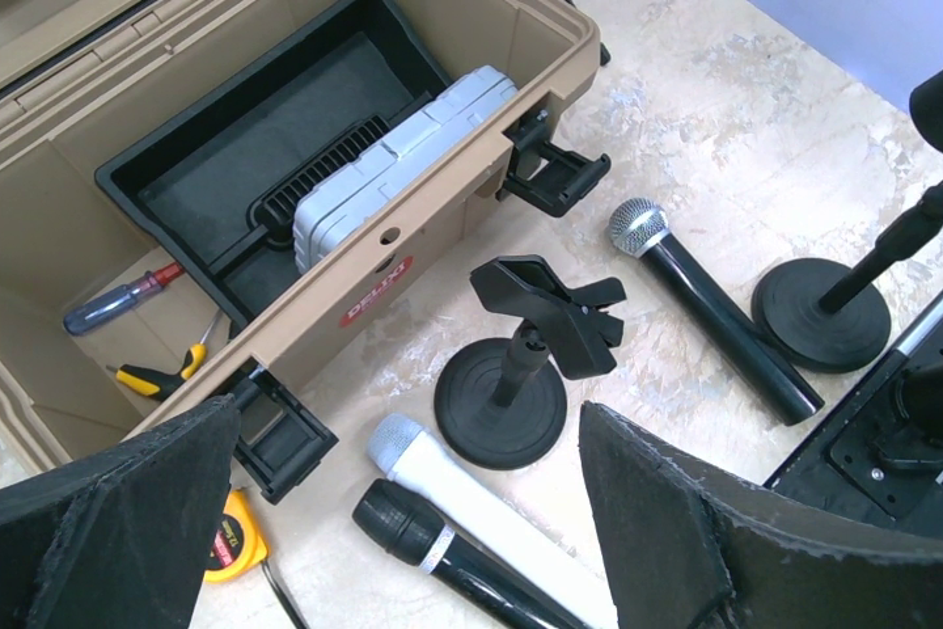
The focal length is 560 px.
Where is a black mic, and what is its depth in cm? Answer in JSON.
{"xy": [641, 235], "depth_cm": 48.6}
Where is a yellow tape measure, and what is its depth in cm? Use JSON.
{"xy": [240, 549], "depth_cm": 41.3}
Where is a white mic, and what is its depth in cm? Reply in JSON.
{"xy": [409, 455], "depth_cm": 41.4}
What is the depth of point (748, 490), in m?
0.089
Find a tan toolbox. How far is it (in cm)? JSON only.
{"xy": [28, 85], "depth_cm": 35.9}
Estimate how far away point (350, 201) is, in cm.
36.4
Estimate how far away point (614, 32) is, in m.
0.626
